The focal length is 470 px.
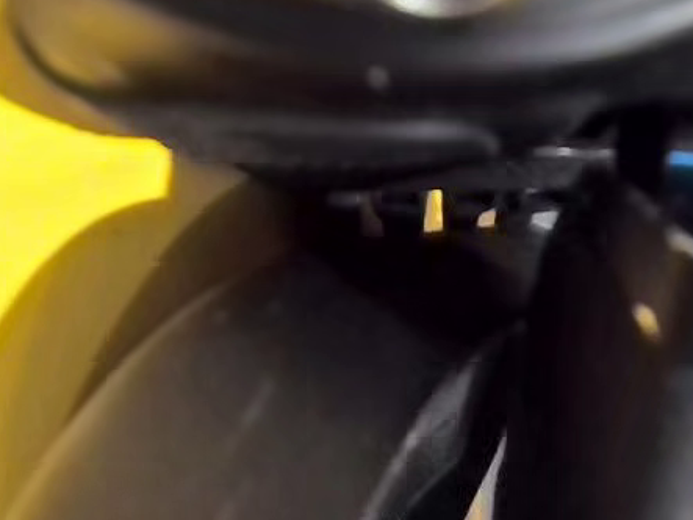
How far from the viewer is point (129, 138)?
0.096m

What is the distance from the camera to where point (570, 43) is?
0.041 metres

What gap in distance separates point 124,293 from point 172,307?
12mm

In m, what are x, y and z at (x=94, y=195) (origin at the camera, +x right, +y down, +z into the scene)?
(-0.044, -0.011, 0.092)

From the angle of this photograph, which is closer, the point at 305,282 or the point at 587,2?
the point at 587,2

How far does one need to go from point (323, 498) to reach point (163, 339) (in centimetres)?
3.6

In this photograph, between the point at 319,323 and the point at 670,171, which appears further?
the point at 319,323

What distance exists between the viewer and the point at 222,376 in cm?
7.0

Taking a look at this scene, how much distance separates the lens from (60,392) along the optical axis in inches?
3.52

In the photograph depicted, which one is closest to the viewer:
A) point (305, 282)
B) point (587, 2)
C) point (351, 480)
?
point (587, 2)

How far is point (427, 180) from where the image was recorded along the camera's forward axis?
0.239ft

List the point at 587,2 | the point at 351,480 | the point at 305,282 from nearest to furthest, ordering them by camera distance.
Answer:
the point at 587,2
the point at 351,480
the point at 305,282

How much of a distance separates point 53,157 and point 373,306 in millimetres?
63

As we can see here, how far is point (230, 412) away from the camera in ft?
0.217

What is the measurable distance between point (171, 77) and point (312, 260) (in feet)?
0.129

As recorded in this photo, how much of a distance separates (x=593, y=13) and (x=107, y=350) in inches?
3.38

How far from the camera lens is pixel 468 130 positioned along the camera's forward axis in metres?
0.051

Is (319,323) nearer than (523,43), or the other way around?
(523,43)

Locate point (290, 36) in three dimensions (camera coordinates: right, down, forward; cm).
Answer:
(-0.5, -2.1, 4.6)

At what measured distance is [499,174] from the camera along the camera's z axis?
6.6 centimetres

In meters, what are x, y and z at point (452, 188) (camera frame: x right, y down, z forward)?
(0.017, -0.012, 0.075)

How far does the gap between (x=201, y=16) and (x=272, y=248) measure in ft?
0.153

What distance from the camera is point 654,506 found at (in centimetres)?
4.2
